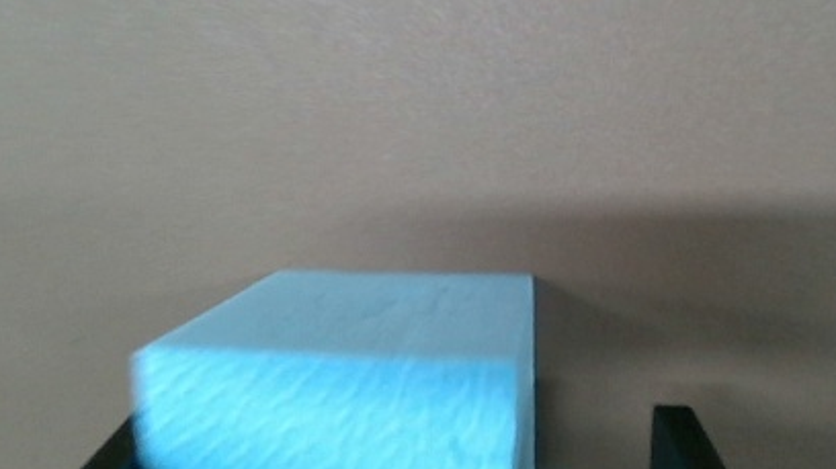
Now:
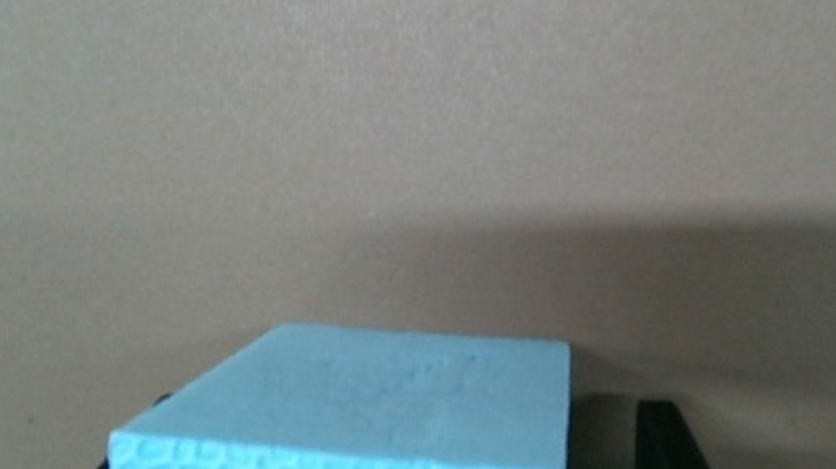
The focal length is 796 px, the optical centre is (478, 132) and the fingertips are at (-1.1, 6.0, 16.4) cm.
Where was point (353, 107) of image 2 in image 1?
[372, 61]
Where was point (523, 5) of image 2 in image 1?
out of view
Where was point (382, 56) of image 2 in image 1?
[398, 15]
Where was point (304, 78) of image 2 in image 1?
[327, 35]
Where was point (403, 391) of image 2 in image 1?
[385, 314]
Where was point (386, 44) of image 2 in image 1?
[402, 4]
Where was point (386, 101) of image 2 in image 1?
[400, 56]
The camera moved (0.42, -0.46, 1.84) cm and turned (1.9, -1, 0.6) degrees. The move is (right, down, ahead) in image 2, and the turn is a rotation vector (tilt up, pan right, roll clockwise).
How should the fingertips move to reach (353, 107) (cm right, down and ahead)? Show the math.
In image 1: (372, 61)
Lens distortion: small
Without the rotation = (372, 61) rotated by (-1.9, 1, -0.6) degrees = (386, 89)
Shift in x = 386 - 353 = 33 px
Pixels from centre = 386 - 478 = -92 px
Depth = (focal length * move right - pixels from centre * move ahead) / shift = (796 * 0.42 - (-92) * 1.84) / 33 = (334.32 - (-169.28)) / 33 = 503.6 / 33 = 15.3 cm
Right of the camera = (x - centre x) * depth / focal length = (353 - 478) * 15.3 / 796 = -2.4 cm
Down from the camera = (y - centre y) * depth / focal length = (107 - 132) * 15.3 / 796 = -0.5 cm
Offset = (right, down, depth) - fingertips = (-2.4, -0.5, 15.3) - (-1.1, 6.0, 16.4) = (-1.3, -6.5, -1.1) cm
Between the fingers? no
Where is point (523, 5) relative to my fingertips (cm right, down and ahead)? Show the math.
In image 1: out of view, so can't triangulate
Depth by eye ≈ 15.4 cm
Right of the camera = (x - centre x) * depth / focal length = (523 - 478) * 15.4 / 796 = 0.9 cm
Down from the camera = (y - centre y) * depth / focal length = (5 - 132) * 15.4 / 796 = -2.5 cm
Offset = (right, down, depth) - fingertips = (0.9, -2.5, 15.4) - (-1.1, 6.0, 16.4) = (2.0, -8.5, -1.0) cm
Between the fingers? no
